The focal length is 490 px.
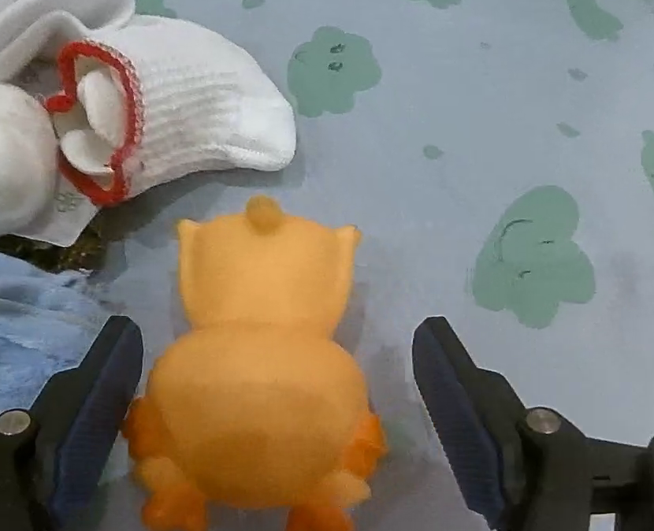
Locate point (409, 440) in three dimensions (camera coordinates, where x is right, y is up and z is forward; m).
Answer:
(0.024, -0.050, 0.131)

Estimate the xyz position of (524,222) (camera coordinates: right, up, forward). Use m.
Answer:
(0.075, 0.014, 0.172)

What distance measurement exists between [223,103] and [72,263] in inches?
2.83

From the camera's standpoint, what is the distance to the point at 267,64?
211 mm

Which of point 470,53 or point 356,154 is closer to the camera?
point 356,154

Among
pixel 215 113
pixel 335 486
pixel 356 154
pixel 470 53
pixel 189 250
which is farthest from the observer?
pixel 470 53

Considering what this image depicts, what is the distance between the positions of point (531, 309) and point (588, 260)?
0.04 meters

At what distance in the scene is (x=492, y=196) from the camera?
0.584 feet

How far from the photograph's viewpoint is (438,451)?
0.424 feet

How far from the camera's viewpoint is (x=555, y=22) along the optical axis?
0.25 metres

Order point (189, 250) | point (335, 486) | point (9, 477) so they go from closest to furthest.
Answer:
point (9, 477)
point (335, 486)
point (189, 250)

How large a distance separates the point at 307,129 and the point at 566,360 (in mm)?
131

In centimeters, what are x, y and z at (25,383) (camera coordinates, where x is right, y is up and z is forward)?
(-7.5, -3.3, 10.4)

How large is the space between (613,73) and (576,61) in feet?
0.08

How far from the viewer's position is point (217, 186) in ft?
0.56

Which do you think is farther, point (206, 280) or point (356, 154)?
point (356, 154)

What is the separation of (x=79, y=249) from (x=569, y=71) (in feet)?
0.82

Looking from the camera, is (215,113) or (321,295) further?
(215,113)

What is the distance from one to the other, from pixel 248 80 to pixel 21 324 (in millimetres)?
111

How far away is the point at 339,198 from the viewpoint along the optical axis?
0.17 meters

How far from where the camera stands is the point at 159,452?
96mm

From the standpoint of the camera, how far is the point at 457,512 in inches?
4.74

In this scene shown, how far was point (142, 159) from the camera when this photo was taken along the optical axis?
131 mm
